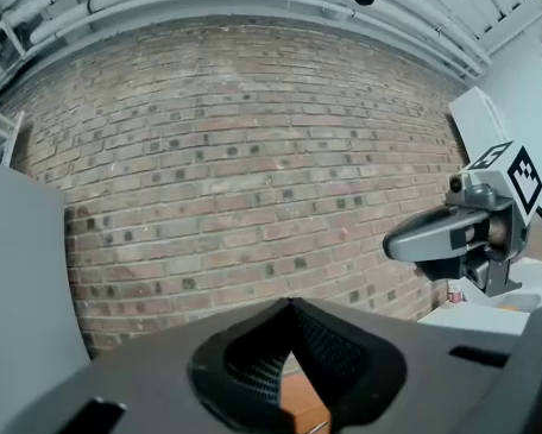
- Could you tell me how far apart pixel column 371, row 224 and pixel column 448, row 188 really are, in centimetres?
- The segment joining pixel column 371, row 224 and pixel column 448, row 188 has a length of 68.2 cm.
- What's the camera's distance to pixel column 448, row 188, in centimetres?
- The distance between the lens and pixel column 448, row 188 is 76.7 cm.
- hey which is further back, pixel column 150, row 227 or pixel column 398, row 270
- Of pixel column 150, row 227 and pixel column 398, row 270, the camera is farther from pixel column 398, row 270.
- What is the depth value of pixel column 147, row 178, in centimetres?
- Seen from the camera, pixel column 147, row 178 lies at a depth of 54.9 cm.
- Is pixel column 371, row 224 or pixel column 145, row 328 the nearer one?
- From the camera's viewpoint, the closer of pixel column 371, row 224 and pixel column 145, row 328 is pixel column 145, row 328.
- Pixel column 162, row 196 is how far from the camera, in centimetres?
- Pixel column 162, row 196 lies at roughly 55.0 cm from the camera.
